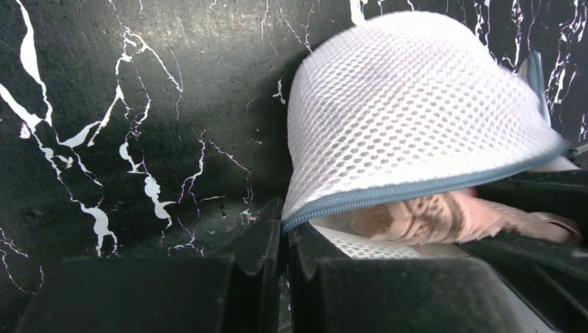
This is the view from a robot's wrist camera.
How far away does the surface at <571, 212> sit from the point where this was shot? Use centimetres.
The depth is 14.0cm.

How far away does the surface at <435, 123> sit from the point where this was shot? Use centimetres.
The depth is 11.2cm.

How far away does the surface at <197, 99> sit from the point where this was shot? Use centimetres.
The depth is 18.0cm.

How far away does the surface at <136, 16> sit from the point where this was shot? Use centimetres.
The depth is 15.7cm.

How far away does the surface at <525, 295> sit from the point where this was shot? Use centimetres.
The depth is 14.4cm.

How far away does the surface at <281, 63> sit from the point where this was shot? Use centimetres.
The depth is 19.6cm.

Say the depth of the surface at <301, 146>. Use centimetres.
Approximately 12.8cm.

